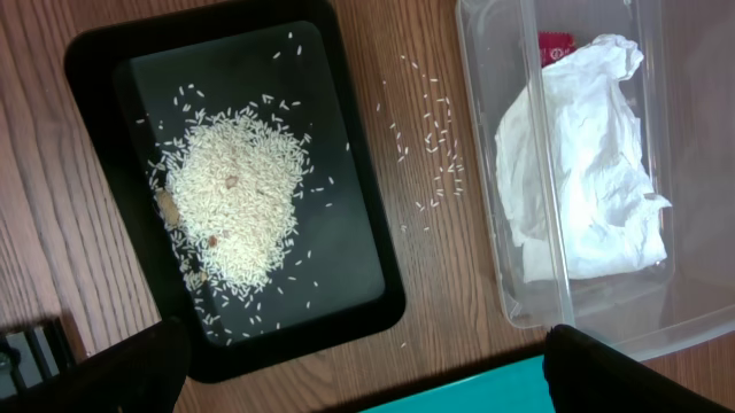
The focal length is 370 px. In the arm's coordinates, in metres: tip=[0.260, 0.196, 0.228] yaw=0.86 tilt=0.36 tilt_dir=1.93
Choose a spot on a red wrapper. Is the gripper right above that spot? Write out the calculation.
Red wrapper: at (557, 46)
Going straight down, the gripper lands at: (318, 208)
Offset right in the picture ≈ 0.184 m
Offset up in the picture ≈ 0.134 m
Picture right, in the arm's axes = (cos(yaw), sin(yaw)) = (cos(0.86), sin(0.86)) = (0.652, 0.758)
Picture up, in the arm's axes = (-sin(yaw), cos(yaw)) = (-0.758, 0.652)
Move = offset right · picture right + offset up · picture up = 0.184 · (0.652, 0.758) + 0.134 · (-0.758, 0.652) = (0.018, 0.227) m
Target = tip + move = (0.260, 0.196) + (0.018, 0.227) = (0.278, 0.423) m
Distance to move = √(0.018² + 0.227²) = 0.228 m
Lined up (within 0.02 m)? 0.228 ≥ 0.02, so no
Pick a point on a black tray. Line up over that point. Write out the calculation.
Black tray: at (141, 57)
Going straight down, the gripper lands at: (318, 208)
Offset right in the picture ≈ -0.136 m
Offset up in the picture ≈ 0.118 m
Picture right, in the arm's axes = (cos(yaw), sin(yaw)) = (cos(0.86), sin(0.86)) = (0.652, 0.758)
Picture up, in the arm's axes = (-sin(yaw), cos(yaw)) = (-0.758, 0.652)
Move = offset right · picture right + offset up · picture up = -0.136 · (0.652, 0.758) + 0.118 · (-0.758, 0.652) = (-0.178, -0.026) m
Target = tip + move = (0.260, 0.196) + (-0.178, -0.026) = (0.082, 0.170) m
Distance to move = √((-0.178)² + (-0.026)²) = 0.180 m
Lined up before the move (within 0.02 m)? 0.180 ≥ 0.02, so no
